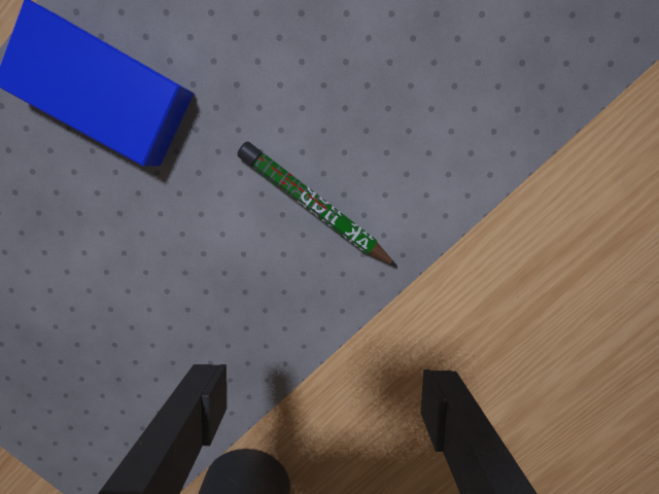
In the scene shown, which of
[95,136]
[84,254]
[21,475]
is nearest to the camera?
[95,136]

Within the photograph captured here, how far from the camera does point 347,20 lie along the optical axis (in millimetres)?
193

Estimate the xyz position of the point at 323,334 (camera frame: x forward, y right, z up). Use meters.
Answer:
(0.227, -0.003, -0.050)

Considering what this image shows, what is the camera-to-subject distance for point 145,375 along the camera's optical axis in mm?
233

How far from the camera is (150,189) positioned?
0.690 ft

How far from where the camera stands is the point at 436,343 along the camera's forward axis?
229mm

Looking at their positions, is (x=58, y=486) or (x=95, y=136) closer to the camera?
(x=95, y=136)

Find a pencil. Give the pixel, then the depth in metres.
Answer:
(312,202), 0.203 metres

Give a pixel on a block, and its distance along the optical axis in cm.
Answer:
(92,85), 18.0 cm

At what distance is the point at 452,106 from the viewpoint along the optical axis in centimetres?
20.1

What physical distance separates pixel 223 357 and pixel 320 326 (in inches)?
2.32

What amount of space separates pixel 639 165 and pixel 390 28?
0.479ft

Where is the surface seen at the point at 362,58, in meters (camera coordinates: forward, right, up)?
(0.196, 0.016, 0.092)

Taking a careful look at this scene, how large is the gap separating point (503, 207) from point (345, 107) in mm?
98

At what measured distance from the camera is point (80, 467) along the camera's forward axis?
247 mm

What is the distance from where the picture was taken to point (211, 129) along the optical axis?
8.02 inches

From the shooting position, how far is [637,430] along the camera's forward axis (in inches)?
9.46

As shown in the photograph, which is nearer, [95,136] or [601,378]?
[95,136]

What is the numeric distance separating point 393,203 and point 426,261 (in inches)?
1.46
